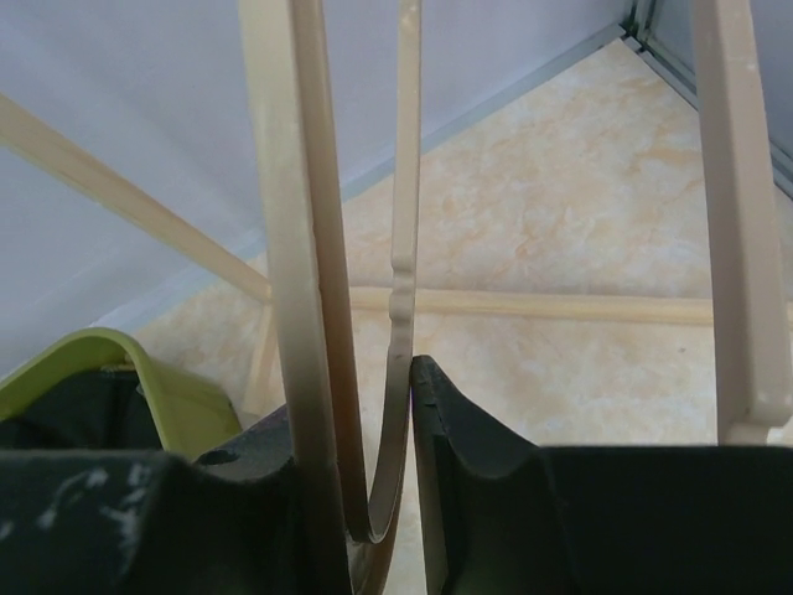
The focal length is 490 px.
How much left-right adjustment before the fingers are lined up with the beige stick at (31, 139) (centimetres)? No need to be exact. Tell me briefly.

Approximately 22 cm to the left.

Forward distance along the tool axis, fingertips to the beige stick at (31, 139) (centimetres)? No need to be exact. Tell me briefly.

Looks like 19 cm.

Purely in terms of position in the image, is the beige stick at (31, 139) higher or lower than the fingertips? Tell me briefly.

The beige stick at (31, 139) is higher in the image.

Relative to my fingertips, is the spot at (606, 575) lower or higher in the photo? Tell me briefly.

In the photo, the spot at (606, 575) appears lower than the fingertips.

